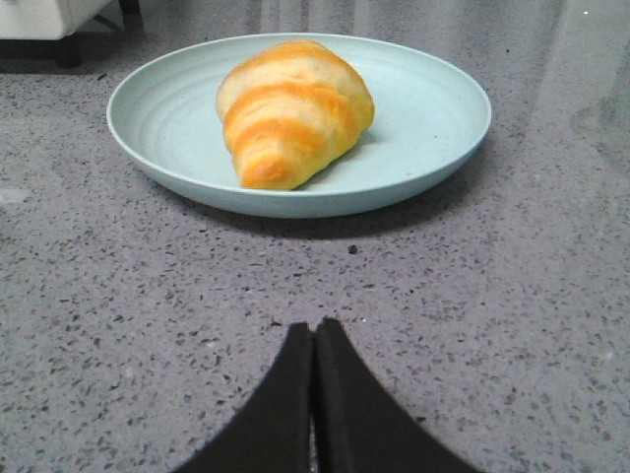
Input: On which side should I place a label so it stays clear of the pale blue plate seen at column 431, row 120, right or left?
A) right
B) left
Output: B)
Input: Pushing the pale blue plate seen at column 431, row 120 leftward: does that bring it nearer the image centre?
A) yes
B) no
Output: A)
